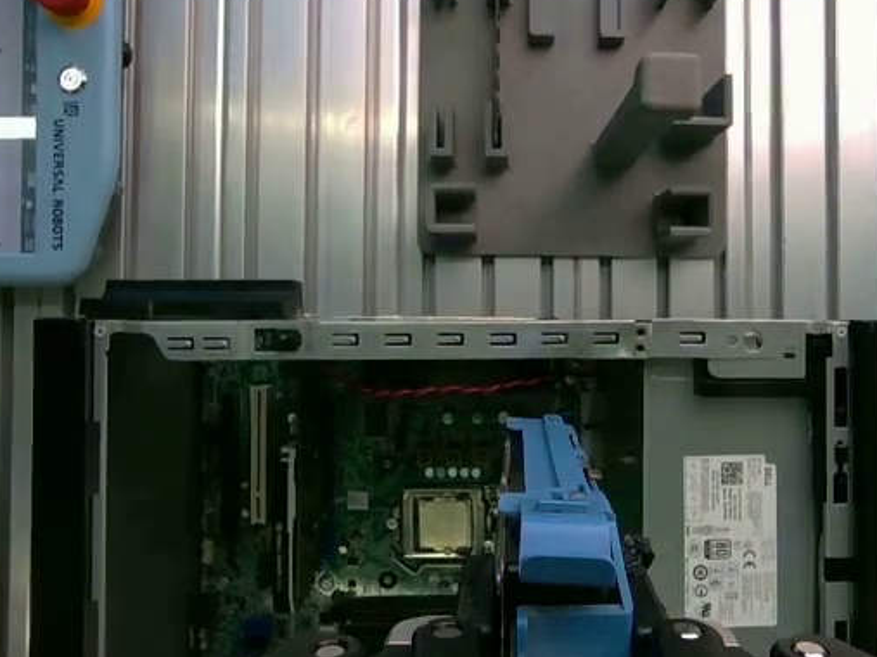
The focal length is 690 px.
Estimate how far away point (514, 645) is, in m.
0.125
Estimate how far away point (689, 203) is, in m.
0.436
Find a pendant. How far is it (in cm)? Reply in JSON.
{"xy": [38, 83], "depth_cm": 40.9}
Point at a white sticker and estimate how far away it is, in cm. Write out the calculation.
Pixel: (730, 523)
Edges: (684, 542), (777, 542)
Apparent size = 777 - 684 = 93 px
Actual size ≈ 4.3 cm
Depth = focal length × actual size / apparent size = 690 × 4.3 / 93 = 31.9 cm
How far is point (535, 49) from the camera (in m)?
0.456
